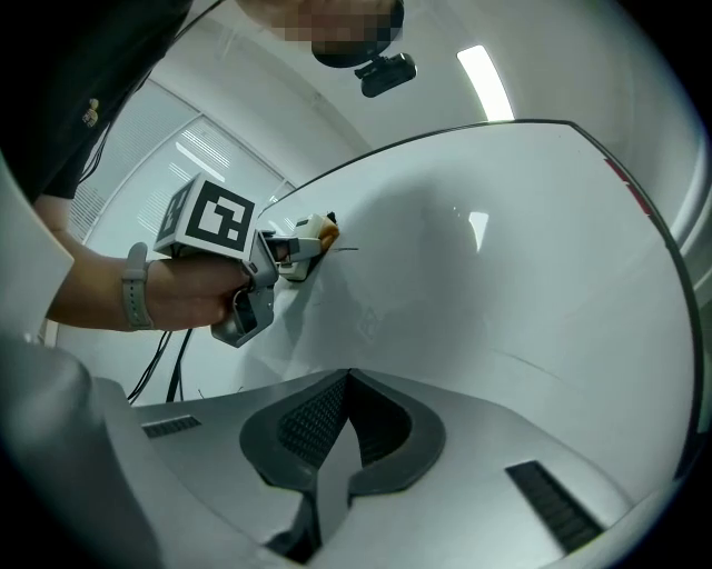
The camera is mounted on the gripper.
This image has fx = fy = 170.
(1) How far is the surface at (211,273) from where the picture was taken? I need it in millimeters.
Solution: 111 millimeters
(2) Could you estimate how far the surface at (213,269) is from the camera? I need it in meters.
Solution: 0.111 meters
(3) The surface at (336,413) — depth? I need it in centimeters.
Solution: 8.3 centimeters
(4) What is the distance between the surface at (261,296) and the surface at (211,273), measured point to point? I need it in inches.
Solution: 2.4 inches
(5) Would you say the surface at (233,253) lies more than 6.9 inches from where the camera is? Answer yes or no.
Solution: no
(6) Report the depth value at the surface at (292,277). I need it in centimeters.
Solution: 24.8 centimeters
